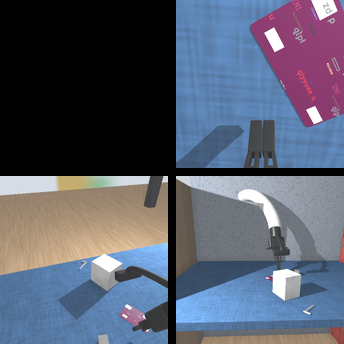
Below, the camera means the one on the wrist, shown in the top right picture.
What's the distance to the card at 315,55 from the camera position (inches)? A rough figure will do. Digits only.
5
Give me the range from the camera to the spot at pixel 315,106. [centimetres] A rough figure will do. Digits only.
14
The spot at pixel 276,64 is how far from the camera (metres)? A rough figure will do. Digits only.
0.13
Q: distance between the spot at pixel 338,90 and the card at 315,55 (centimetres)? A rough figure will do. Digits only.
3
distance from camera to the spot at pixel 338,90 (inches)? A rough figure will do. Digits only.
5
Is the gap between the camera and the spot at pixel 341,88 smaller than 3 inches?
No.
